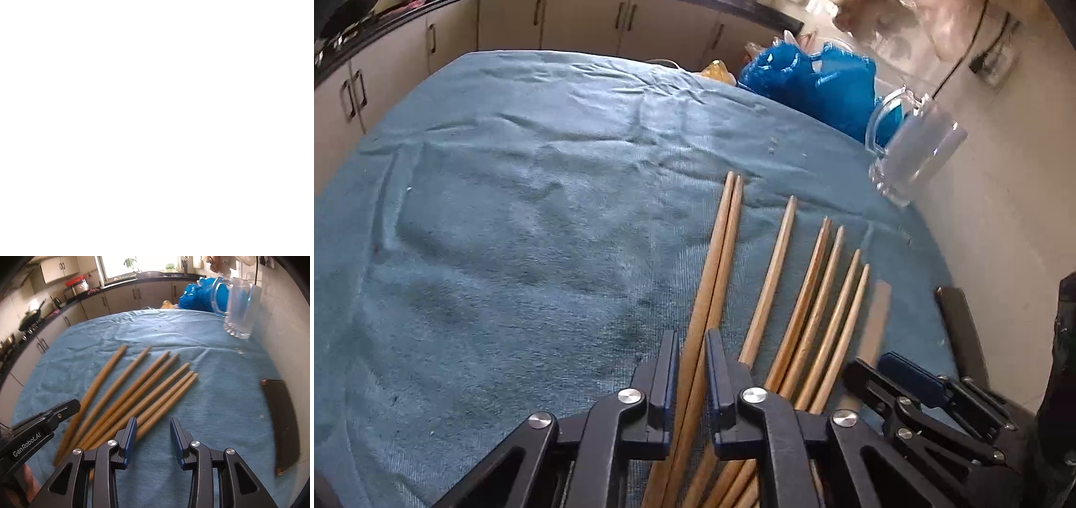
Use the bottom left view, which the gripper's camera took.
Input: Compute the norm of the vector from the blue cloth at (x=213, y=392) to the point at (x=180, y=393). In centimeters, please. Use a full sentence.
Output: The Euclidean distance from the blue cloth at (x=213, y=392) to the point at (x=180, y=393) measures 4.7 centimeters.
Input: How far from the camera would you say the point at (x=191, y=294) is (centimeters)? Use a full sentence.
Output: The distance between the lens and the point at (x=191, y=294) is 40.1 centimeters.
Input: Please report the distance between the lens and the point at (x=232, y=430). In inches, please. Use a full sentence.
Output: The camera is separated from the point at (x=232, y=430) by 4.5 inches.
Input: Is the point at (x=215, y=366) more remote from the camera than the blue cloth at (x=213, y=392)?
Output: yes
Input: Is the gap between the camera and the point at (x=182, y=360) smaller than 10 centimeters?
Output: no
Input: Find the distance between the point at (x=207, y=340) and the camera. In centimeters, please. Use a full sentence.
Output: The point at (x=207, y=340) is at a depth of 20.6 centimeters.
